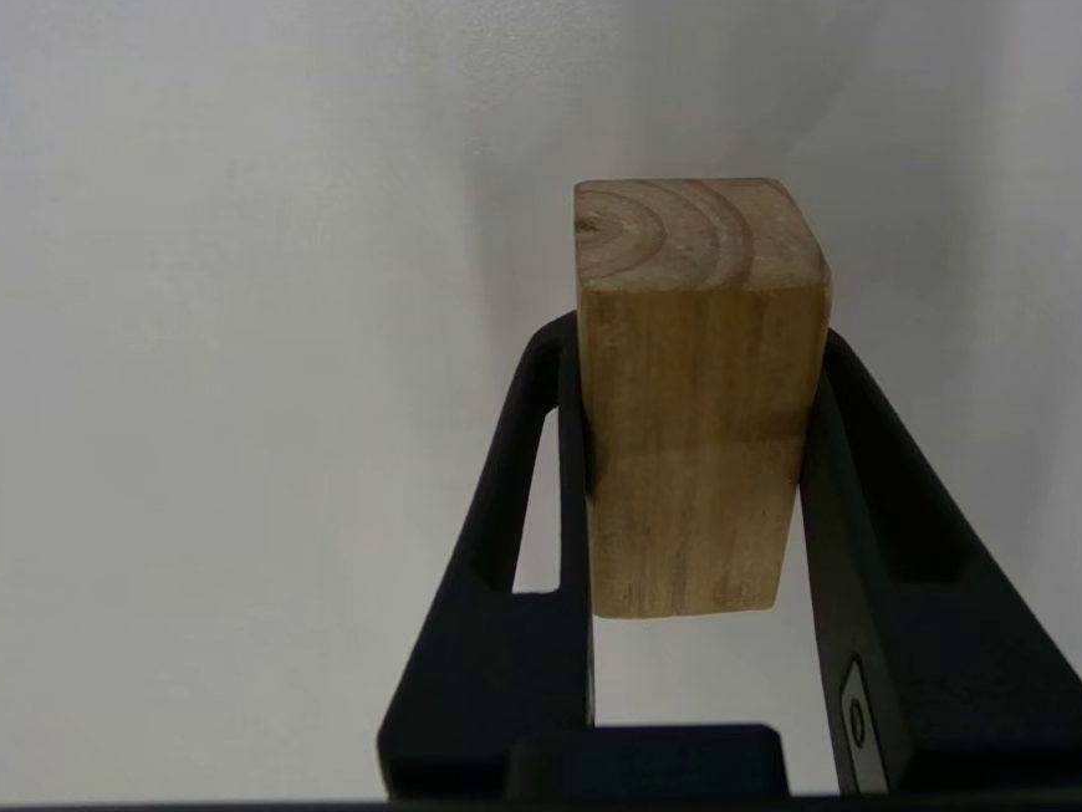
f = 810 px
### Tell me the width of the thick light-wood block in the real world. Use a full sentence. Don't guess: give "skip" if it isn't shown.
The thick light-wood block is roughly 29 millimeters across.

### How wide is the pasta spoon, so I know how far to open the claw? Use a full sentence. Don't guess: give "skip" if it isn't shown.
skip

